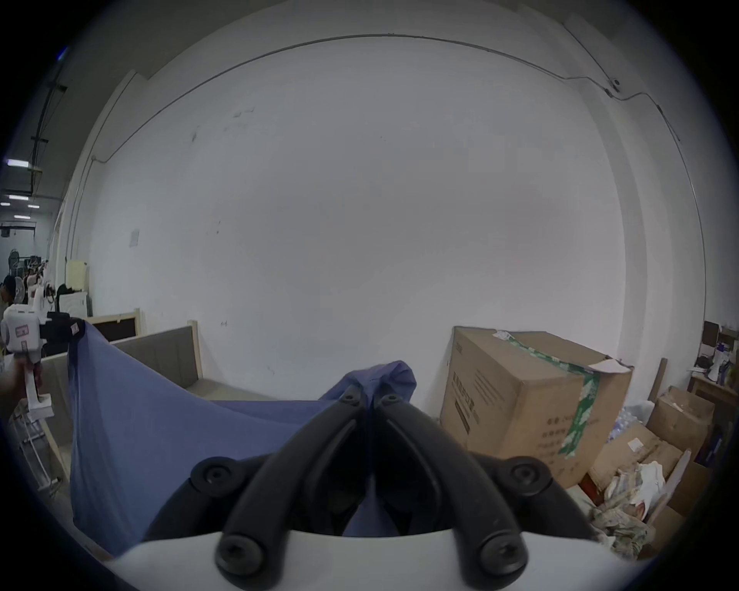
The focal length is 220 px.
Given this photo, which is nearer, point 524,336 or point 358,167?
point 524,336

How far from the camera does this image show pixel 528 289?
93.4cm

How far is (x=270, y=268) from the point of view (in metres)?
1.07

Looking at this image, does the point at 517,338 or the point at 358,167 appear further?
the point at 358,167

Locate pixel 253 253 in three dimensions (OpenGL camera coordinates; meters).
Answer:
(-0.637, 0.233, -1.078)

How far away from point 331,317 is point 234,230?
0.78 m

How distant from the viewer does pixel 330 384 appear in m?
1.06

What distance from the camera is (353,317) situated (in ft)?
3.40

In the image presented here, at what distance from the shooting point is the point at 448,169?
946 millimetres

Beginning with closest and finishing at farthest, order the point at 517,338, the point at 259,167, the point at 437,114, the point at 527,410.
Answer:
the point at 527,410, the point at 517,338, the point at 437,114, the point at 259,167

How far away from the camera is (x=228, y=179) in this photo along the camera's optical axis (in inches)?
42.34

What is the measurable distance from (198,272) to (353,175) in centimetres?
112.0

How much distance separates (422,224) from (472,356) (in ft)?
2.06

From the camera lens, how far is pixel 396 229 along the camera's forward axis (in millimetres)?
995

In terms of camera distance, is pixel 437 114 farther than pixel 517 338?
Yes

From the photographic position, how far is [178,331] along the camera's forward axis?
973 mm

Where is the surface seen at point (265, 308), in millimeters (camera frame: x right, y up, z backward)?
(-558, -67, -1084)

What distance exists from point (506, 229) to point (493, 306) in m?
0.39

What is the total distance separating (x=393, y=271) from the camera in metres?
1.01

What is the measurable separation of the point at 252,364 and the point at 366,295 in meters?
0.78

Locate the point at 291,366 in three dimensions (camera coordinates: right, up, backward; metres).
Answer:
(-0.413, -0.377, -1.082)

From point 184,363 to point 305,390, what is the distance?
810mm

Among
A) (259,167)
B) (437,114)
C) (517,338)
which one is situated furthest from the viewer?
(259,167)
